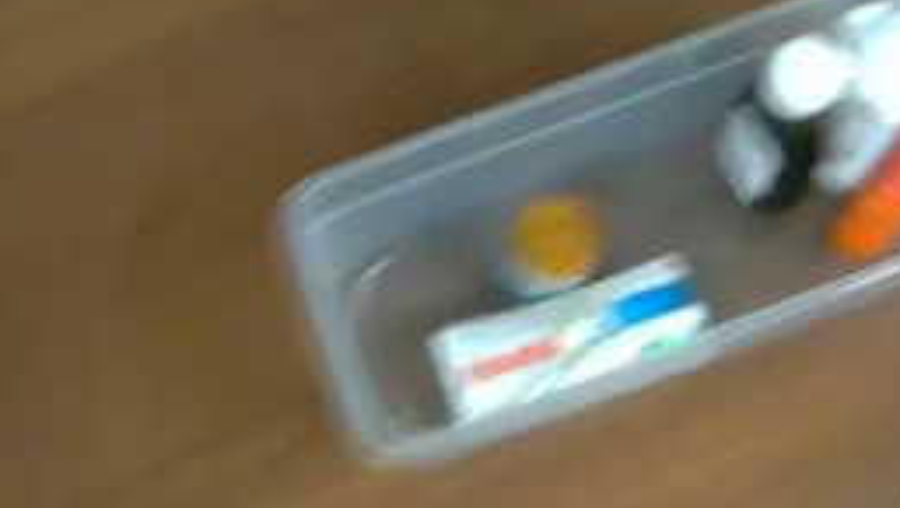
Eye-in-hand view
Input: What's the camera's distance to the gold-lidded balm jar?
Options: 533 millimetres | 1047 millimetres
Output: 533 millimetres
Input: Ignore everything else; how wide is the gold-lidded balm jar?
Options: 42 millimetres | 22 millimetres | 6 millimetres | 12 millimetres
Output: 42 millimetres
